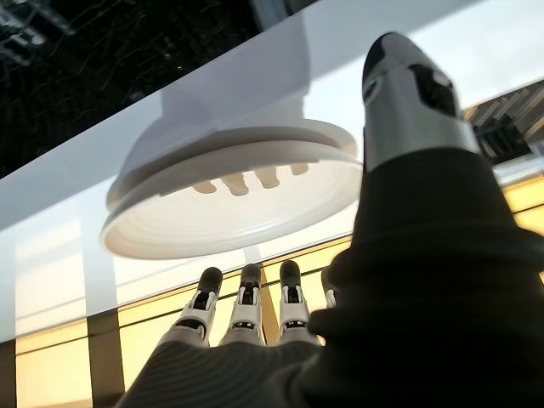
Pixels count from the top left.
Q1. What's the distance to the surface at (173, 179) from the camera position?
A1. The camera is 12.8 centimeters from the surface at (173, 179).

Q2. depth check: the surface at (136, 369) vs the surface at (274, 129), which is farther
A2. The surface at (136, 369) is farther.

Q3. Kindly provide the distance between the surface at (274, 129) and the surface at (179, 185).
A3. Approximately 6.3 centimeters.

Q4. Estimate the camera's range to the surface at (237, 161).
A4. Looks like 12.9 centimeters.

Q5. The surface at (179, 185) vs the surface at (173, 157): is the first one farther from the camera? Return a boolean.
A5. false

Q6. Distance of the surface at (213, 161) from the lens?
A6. 13.0 centimeters from the camera.

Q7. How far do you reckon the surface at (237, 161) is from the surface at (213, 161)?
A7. It comes to 1.2 centimeters.

